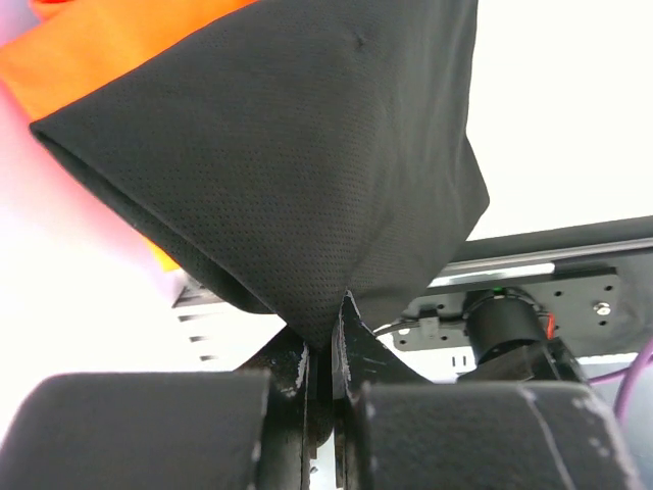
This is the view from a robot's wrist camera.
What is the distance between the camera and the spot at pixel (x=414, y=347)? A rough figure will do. approximately 40 centimeters
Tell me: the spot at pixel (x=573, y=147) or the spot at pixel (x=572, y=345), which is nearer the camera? the spot at pixel (x=573, y=147)
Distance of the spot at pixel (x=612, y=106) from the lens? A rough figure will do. approximately 27 centimeters
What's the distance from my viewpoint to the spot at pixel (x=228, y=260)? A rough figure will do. approximately 9 centimeters
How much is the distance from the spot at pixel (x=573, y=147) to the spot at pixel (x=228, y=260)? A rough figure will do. approximately 29 centimeters
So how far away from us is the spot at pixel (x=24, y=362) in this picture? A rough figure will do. approximately 25 centimeters
